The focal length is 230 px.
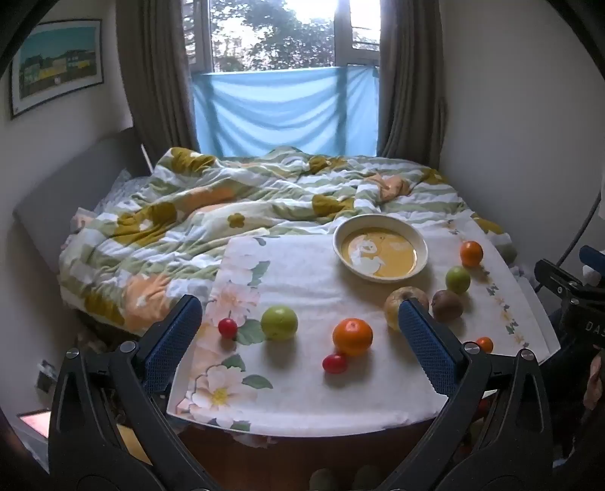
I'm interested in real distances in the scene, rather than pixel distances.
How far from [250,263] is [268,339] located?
17.6 cm

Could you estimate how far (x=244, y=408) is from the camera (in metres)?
0.239

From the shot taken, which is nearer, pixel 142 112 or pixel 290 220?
pixel 290 220

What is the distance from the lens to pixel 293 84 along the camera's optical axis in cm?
134.8

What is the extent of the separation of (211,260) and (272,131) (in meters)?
1.135

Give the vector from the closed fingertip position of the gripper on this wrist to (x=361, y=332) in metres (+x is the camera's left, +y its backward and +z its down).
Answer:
(-0.081, -0.156, 0.101)

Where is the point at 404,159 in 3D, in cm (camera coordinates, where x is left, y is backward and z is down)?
(-73.1, -149.6, -51.8)

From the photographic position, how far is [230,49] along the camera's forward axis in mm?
1166

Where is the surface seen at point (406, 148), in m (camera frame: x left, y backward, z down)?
(-0.734, -1.451, -0.585)

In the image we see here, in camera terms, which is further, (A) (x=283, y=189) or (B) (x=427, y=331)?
(A) (x=283, y=189)

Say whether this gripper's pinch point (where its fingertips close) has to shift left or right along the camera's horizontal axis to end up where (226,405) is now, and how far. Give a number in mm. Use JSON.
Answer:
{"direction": "left", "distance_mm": 102}

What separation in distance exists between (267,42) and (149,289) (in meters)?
1.566

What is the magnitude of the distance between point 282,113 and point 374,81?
2.287ft

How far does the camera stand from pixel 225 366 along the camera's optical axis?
0.290m

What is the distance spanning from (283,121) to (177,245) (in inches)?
44.38

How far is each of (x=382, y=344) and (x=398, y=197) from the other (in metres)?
0.852

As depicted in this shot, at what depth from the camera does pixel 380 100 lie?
4.273 ft

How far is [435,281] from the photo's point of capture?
1.298 ft

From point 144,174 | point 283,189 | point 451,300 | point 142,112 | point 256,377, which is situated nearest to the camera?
point 256,377

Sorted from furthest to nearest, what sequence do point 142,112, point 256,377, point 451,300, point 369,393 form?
point 142,112 → point 451,300 → point 256,377 → point 369,393

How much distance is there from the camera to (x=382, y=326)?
337 mm

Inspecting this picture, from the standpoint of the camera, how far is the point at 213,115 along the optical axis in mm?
1437

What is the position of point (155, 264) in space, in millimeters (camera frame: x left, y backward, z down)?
(529, -721, 120)

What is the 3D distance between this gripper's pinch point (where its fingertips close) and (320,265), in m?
0.325

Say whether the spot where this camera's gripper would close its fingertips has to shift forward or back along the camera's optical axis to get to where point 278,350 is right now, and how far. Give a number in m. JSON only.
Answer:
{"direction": "forward", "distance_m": 0.184}

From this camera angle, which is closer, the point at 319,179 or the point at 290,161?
the point at 319,179

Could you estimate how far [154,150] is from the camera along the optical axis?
4.394 ft
